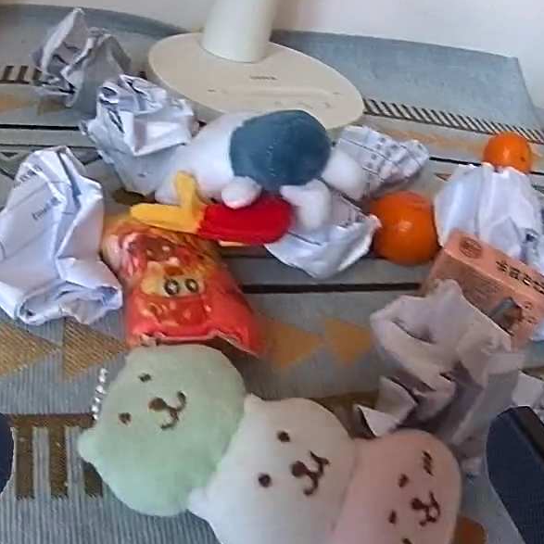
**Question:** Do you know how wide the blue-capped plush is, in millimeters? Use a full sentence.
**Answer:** The true width of the blue-capped plush is 39 mm.

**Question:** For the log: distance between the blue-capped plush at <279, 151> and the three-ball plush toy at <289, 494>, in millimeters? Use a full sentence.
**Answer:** Measured point to point, the blue-capped plush at <279, 151> and the three-ball plush toy at <289, 494> are 121 mm apart.

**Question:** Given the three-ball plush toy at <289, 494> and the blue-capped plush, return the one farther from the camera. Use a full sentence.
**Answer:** Of the three-ball plush toy at <289, 494> and the blue-capped plush, the one with the larger depth is the blue-capped plush.

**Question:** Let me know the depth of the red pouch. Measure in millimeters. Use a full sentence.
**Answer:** Measured from the camera, the red pouch is 194 mm away.

